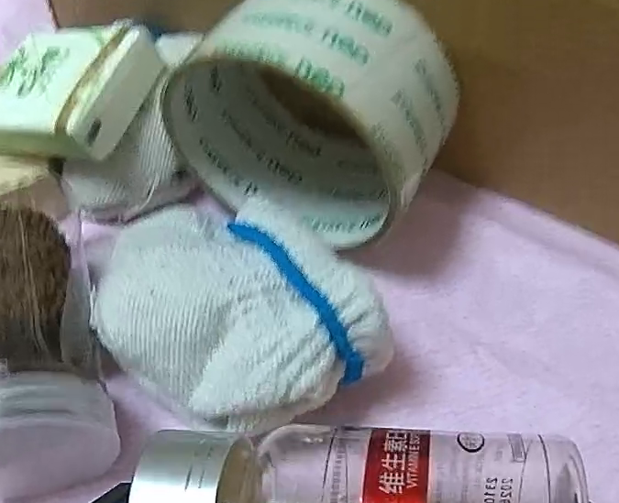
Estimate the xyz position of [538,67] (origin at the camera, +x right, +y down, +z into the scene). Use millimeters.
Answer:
(66, -56, 189)

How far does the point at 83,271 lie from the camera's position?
0.19 meters

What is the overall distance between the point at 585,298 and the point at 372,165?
0.289ft

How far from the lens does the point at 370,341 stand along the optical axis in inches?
6.73

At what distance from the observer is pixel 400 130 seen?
0.592ft

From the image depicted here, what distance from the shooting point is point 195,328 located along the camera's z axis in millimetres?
169

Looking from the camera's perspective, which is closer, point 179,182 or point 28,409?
point 28,409

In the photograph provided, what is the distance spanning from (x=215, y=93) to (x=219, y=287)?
0.277 ft

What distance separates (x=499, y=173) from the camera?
0.23 m

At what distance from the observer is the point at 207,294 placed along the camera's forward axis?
0.560 ft

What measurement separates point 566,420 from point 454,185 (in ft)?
0.31

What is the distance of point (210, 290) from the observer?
17.1cm

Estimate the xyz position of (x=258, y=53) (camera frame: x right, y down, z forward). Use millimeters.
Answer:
(-14, -52, 172)

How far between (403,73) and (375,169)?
0.203ft

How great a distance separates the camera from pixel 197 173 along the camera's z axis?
0.750 ft

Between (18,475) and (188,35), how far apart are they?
0.548 feet

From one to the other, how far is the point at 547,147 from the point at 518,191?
0.03 metres

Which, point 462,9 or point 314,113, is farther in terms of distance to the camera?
point 314,113

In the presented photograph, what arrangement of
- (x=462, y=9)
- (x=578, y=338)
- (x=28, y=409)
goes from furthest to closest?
1. (x=578, y=338)
2. (x=462, y=9)
3. (x=28, y=409)

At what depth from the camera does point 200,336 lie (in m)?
0.17

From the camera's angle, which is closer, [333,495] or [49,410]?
[333,495]

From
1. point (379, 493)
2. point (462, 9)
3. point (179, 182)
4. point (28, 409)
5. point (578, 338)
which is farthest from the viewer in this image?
point (179, 182)

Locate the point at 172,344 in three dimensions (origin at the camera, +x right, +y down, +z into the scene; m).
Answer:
(-0.035, 0.023, 0.169)
